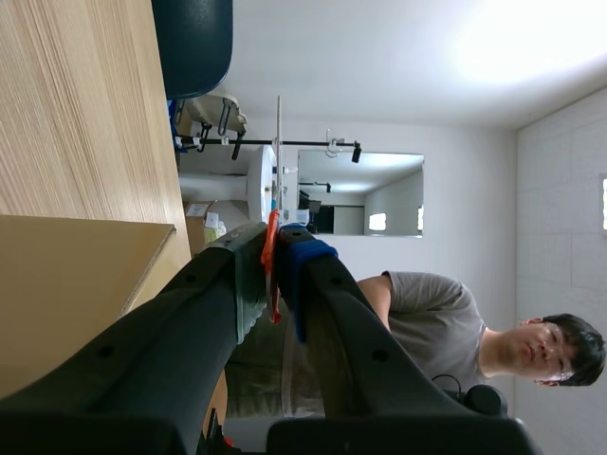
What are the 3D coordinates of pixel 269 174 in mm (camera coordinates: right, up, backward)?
(-253, 323, -2383)

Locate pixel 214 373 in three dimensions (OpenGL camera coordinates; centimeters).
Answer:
(-2.3, -3.5, -8.9)

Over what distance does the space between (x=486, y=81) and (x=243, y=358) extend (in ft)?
5.716

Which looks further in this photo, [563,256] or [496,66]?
[563,256]

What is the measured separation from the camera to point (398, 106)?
87.43 inches

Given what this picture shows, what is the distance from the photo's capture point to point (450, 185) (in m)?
2.535

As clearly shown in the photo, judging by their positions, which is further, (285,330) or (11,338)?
(285,330)

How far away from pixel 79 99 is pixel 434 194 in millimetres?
2483

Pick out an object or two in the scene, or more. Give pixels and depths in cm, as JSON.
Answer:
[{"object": "person", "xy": [446, 313], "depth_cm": 96.8}]

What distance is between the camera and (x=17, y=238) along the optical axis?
7.34 inches

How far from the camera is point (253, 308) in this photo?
0.366ft

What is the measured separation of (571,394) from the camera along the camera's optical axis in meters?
2.034

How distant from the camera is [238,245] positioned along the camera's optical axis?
0.318 ft

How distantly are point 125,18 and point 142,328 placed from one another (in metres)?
0.389

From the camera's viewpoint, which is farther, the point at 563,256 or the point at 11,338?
the point at 563,256

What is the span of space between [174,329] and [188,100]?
216.2 centimetres

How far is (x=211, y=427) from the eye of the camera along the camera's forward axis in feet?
2.600

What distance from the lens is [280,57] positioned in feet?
5.557
